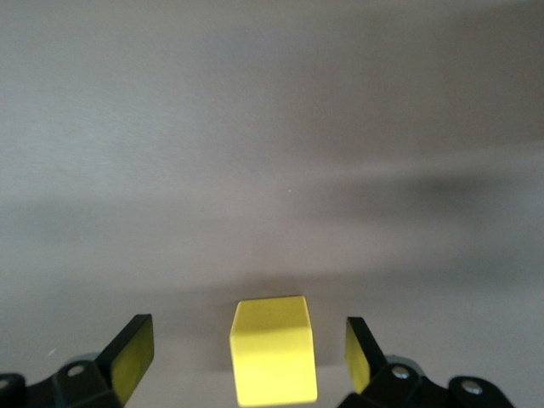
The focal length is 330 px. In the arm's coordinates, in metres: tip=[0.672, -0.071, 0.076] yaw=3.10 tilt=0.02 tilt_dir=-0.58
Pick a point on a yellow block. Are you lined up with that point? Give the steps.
Yellow block: at (273, 348)
Going straight down, the gripper lands at: (260, 275)
Gap right in the picture ~ 0.010 m
Gap up in the picture ~ -0.029 m
Picture right, in the arm's axes = (cos(yaw), sin(yaw)) = (cos(3.10), sin(3.10)) = (-0.999, 0.042)
Picture up, in the arm's axes = (-sin(yaw), cos(yaw)) = (-0.042, -0.999)
Move = gap right * picture right + gap up * picture up = 0.010 * (-0.999, 0.042) + (-0.029) * (-0.042, -0.999) = (-0.009, 0.029) m
New position = tip + move = (0.672, -0.071) + (-0.009, 0.029) = (0.663, -0.042) m
Length of the move = sqrt((-0.009)**2 + 0.029**2) = 0.030 m
Lined up (within 0.02 m)? 0.030 >= 0.02, so no
